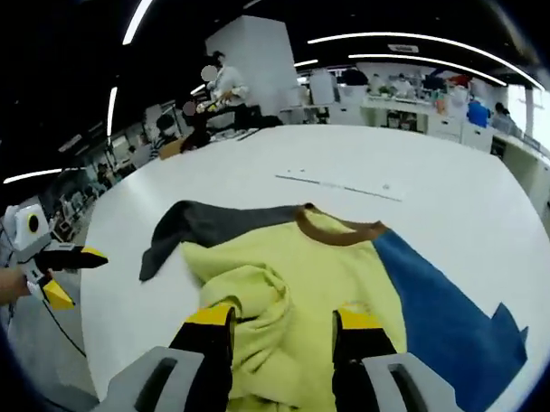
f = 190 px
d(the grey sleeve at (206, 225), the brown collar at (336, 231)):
21.6 cm.
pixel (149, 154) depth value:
171.9 cm.
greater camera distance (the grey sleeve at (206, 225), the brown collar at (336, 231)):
The grey sleeve.
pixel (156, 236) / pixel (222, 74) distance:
149.0 cm.
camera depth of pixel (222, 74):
125.0 cm.
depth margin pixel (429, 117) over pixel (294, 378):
120.9 cm.
